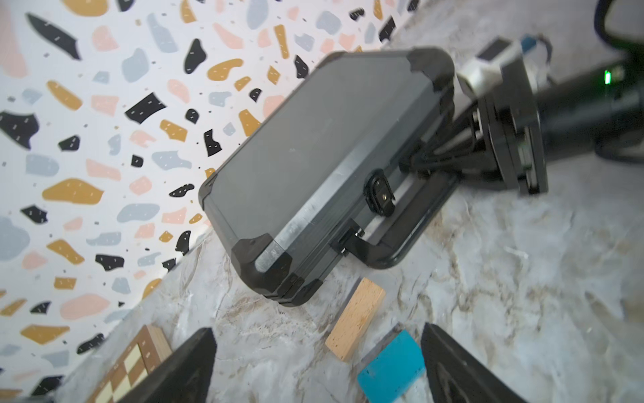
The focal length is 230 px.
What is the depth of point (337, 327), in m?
0.229
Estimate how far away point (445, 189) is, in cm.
21.7
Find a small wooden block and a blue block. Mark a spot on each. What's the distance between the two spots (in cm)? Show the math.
Small wooden block: at (365, 301), depth ≈ 23.0 cm
Blue block: at (387, 376), depth ≈ 19.1 cm
Offset in the image plane ≈ 4.6 cm
Depth offset = 23.0 - 19.1 = 3.9 cm
Straight-line distance = sqrt(offset in the image plane^2 + depth offset^2) = sqrt(4.6^2 + 3.9^2) = 6.0 cm
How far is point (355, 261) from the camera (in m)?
0.273
